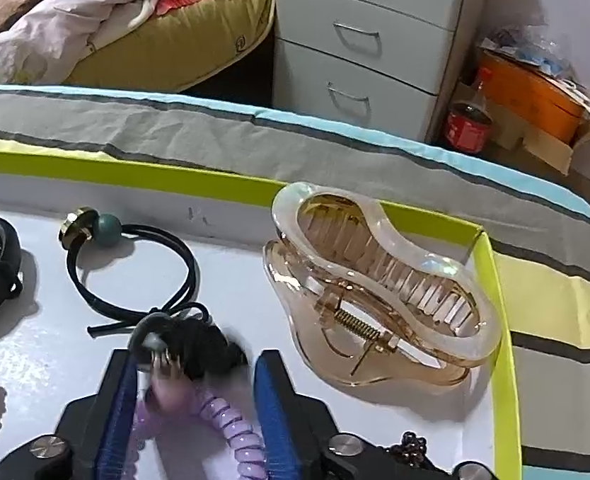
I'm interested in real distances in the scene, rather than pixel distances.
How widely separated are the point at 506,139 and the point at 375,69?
365 millimetres

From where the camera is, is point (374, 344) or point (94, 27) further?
point (94, 27)

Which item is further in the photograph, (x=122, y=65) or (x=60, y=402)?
(x=122, y=65)

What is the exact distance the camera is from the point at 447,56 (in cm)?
74.9

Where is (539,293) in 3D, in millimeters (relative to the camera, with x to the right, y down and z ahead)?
(123, 24, 191)

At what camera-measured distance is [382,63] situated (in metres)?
0.826

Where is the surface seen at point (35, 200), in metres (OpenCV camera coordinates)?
(-0.118, -0.019, 0.175)

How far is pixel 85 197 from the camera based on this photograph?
0.173m

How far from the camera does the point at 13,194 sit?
0.569ft

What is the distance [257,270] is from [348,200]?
0.155ft

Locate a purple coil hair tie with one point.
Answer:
[195, 476]

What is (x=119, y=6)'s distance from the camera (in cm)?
64.0

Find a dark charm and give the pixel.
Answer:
(188,342)

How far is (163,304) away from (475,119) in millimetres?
914

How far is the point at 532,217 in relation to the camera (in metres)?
0.228

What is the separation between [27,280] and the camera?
15.3 cm

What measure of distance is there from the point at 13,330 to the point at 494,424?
17.5 centimetres

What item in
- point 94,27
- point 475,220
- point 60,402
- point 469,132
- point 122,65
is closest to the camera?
point 60,402

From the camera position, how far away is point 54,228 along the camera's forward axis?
0.568 feet
